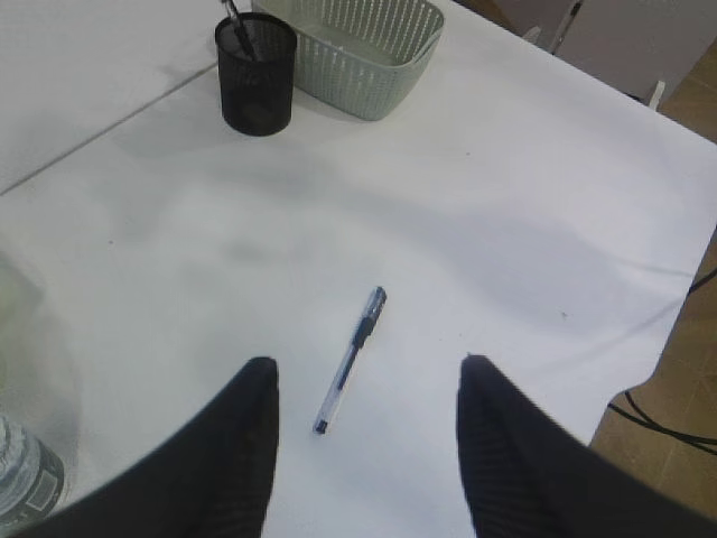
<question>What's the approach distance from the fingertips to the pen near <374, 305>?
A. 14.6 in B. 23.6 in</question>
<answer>A</answer>
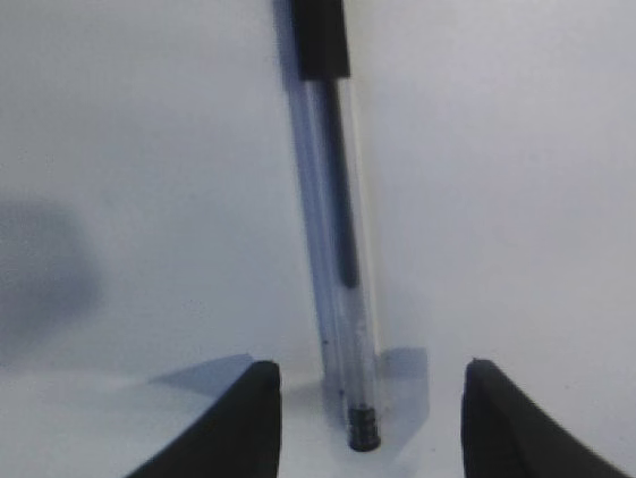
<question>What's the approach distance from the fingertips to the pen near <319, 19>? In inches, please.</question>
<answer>0.6 in</answer>
